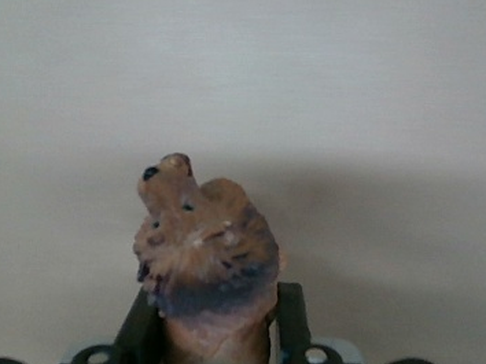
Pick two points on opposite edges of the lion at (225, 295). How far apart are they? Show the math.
Real size ≈ 3.2 cm
Edge pixels: (148, 295), (276, 295)
Size in pixels = 276 − 148 = 128 px
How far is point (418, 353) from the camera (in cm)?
23.1
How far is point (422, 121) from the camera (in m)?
0.230
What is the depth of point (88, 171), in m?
0.241
